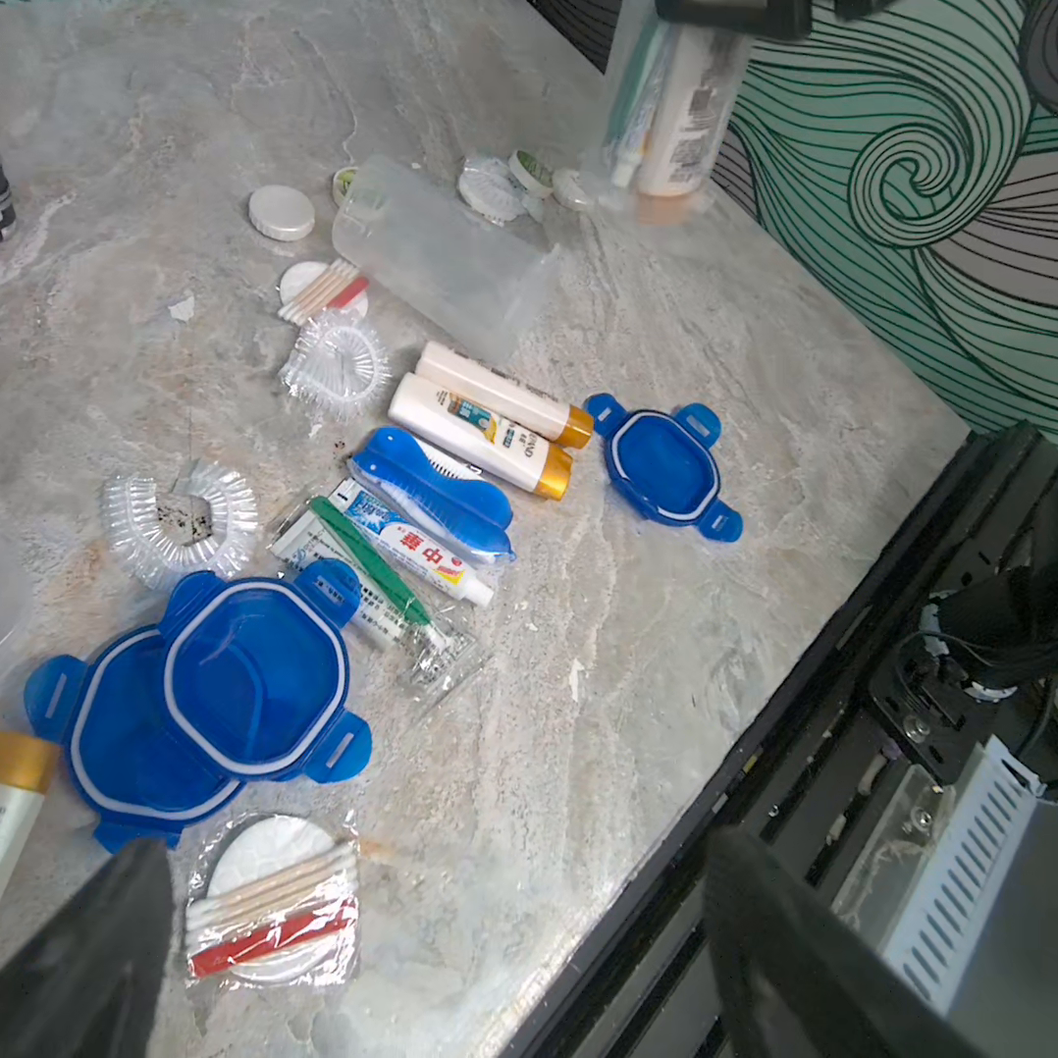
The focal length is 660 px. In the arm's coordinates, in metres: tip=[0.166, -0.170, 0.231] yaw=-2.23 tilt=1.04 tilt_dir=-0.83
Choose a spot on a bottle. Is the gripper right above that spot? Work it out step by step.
Bottle: pixel (479, 434)
Where the gripper would land: (286, 894)
Offset right in the picture ~ 0.089 m
Offset up in the picture ~ 0.227 m
Picture right, in the arm's axes = (cos(yaw), sin(yaw)) = (cos(-2.23), sin(-2.23)) = (-0.612, -0.790)
Picture up, in the arm's axes = (-sin(yaw), cos(yaw)) = (0.790, -0.612)
Move = offset right * picture right + offset up * picture up = 0.089 * (-0.612, -0.790) + 0.227 * (0.790, -0.612) = (0.125, -0.209) m
New position = tip + move = (0.166, -0.170) + (0.125, -0.209) = (0.291, -0.379) m
Length of the move = sqrt(0.125**2 + (-0.209)**2) = 0.244 m
Lined up (within 0.02 m)? 0.244 >= 0.02, so no
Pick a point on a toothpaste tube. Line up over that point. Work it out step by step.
Toothpaste tube: pixel (413, 549)
Where the gripper would land: (286, 894)
Offset right in the picture ~ 0.051 m
Offset up in the picture ~ 0.153 m
Picture right, in the arm's axes = (cos(yaw), sin(yaw)) = (cos(-2.23), sin(-2.23)) = (-0.612, -0.790)
Picture up, in the arm's axes = (-sin(yaw), cos(yaw)) = (0.790, -0.612)
Move = offset right * picture right + offset up * picture up = 0.051 * (-0.612, -0.790) + 0.153 * (0.790, -0.612) = (0.090, -0.134) m
New position = tip + move = (0.166, -0.170) + (0.090, -0.134) = (0.256, -0.304) m
Length of the move = sqrt(0.090**2 + (-0.134)**2) = 0.161 m
Lined up before the move (within 0.02 m)? 0.161 >= 0.02, so no
